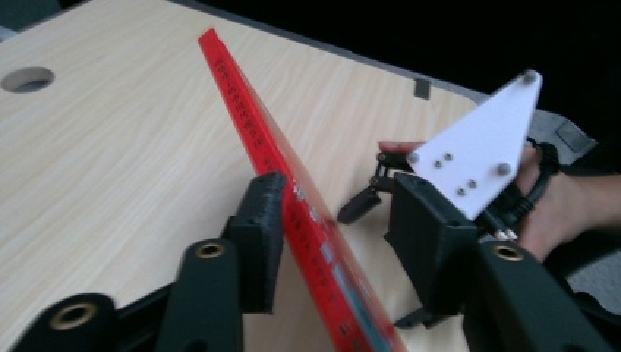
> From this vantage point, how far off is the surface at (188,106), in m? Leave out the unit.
0.365
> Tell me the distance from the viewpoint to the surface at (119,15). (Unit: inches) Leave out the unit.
18.3
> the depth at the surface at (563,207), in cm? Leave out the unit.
22.9
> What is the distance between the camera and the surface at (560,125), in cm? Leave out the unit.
148.8
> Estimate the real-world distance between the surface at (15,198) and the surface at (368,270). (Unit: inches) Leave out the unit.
12.0
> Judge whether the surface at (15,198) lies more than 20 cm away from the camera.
yes
